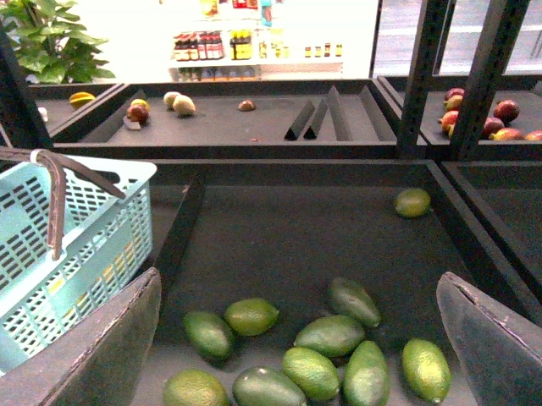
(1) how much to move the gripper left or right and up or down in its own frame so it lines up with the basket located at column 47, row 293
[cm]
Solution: 28.4 to the left, 22.9 down
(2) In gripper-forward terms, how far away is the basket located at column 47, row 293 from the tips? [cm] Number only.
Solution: 22.6
